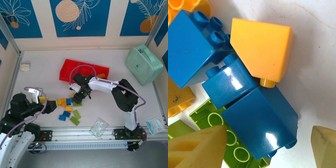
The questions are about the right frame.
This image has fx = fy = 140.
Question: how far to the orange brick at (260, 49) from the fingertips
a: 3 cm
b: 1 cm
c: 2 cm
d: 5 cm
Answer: d

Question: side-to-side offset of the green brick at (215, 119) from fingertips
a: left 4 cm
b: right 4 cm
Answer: a

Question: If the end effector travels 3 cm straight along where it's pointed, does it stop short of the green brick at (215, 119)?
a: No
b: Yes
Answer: a

